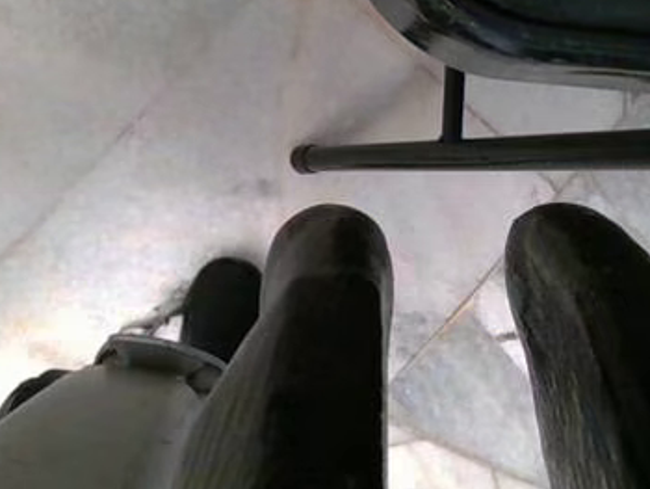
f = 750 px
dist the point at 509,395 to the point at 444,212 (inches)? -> 6.7 inches
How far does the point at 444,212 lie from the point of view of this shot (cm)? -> 65.9 centimeters
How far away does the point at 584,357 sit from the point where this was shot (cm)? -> 7.3 centimeters
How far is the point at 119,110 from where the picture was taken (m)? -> 0.625 meters
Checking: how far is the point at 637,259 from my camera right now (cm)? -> 8.1 centimeters
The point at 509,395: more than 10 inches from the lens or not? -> yep
